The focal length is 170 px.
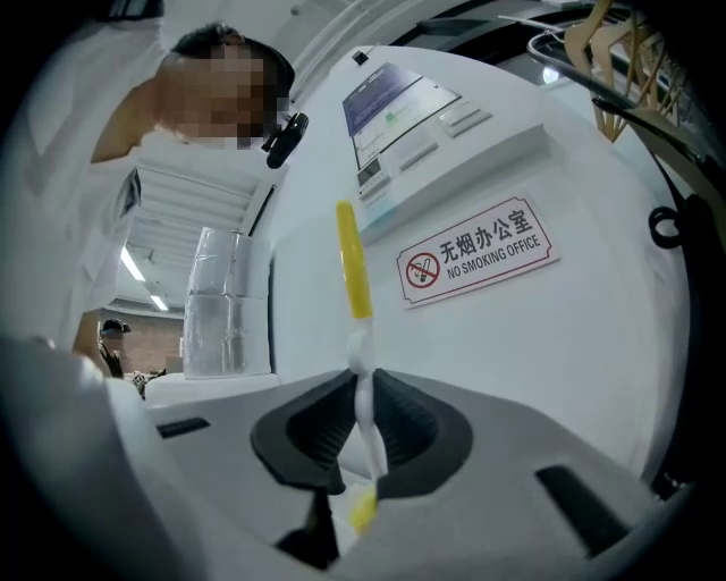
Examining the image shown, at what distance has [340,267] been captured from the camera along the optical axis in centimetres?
45.8

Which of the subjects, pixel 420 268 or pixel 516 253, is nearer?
pixel 516 253

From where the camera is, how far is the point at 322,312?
1.575 ft

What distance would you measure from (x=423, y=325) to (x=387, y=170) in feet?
1.03

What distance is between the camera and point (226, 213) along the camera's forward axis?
158.6 cm

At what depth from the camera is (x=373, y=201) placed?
34.0cm

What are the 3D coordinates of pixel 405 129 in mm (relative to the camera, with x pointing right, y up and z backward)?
(89, 350, -303)

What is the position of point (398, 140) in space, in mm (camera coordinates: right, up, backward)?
(73, 324, -312)

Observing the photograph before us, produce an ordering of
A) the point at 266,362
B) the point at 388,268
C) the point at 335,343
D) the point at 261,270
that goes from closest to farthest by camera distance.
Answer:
the point at 388,268 → the point at 335,343 → the point at 266,362 → the point at 261,270

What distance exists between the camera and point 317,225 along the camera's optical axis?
1.939 ft

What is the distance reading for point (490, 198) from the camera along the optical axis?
0.22 metres

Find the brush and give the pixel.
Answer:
(353, 272)

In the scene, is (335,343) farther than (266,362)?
No

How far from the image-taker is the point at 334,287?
464mm

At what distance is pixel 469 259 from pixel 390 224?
0.17 meters

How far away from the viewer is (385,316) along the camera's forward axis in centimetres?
33.7

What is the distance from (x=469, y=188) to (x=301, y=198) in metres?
0.77

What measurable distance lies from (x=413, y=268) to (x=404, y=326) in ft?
0.35
